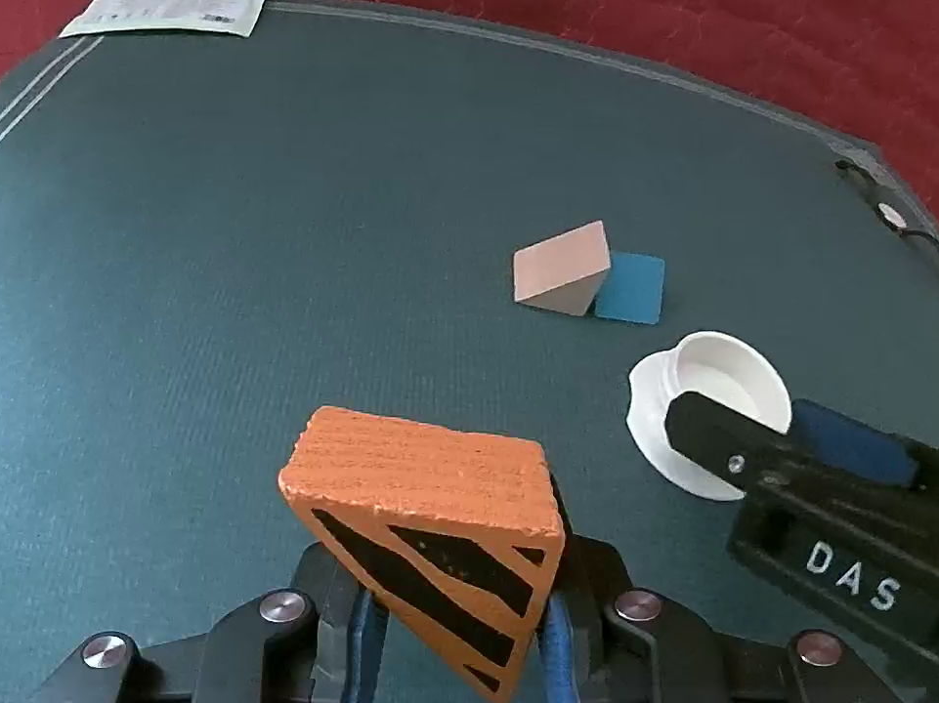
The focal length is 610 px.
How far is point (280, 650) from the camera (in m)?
0.07
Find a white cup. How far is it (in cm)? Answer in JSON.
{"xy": [709, 364], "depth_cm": 20.5}
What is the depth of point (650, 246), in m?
0.28
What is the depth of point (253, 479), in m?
0.16
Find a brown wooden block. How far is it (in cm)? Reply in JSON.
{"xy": [439, 518], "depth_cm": 8.0}
